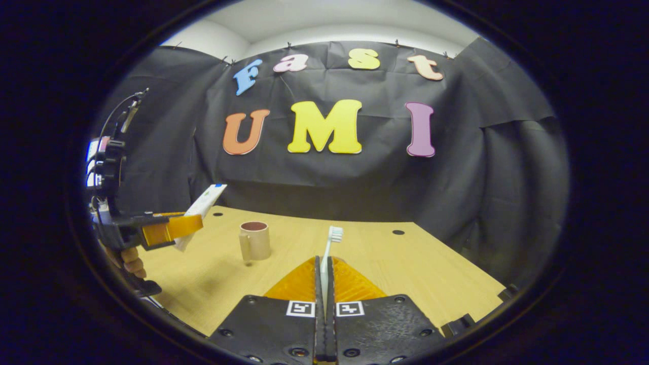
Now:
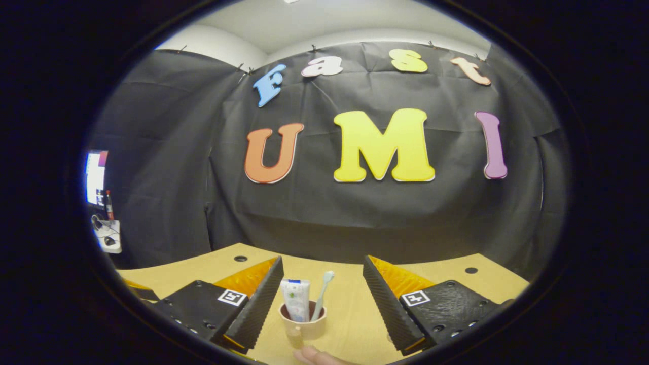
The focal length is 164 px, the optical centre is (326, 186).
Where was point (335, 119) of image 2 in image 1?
[292, 107]
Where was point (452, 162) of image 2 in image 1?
[377, 141]
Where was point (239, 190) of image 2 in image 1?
[217, 161]
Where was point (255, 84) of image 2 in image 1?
[235, 75]
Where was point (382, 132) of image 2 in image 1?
[325, 117]
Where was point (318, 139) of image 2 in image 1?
[279, 121]
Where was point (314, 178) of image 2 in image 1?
[273, 150]
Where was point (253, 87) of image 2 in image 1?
[233, 78]
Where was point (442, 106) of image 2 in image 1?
[380, 97]
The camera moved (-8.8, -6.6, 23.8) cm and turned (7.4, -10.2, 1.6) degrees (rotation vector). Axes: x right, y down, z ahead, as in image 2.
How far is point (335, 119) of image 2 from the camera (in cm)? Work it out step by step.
Match in image 1: (292, 107)
Lens distortion: too large to triangulate
Depth by eye ≈ 62.0 cm
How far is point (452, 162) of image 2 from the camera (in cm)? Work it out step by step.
Match in image 1: (377, 141)
Lens distortion: too large to triangulate
Depth by eye ≈ 46.2 cm
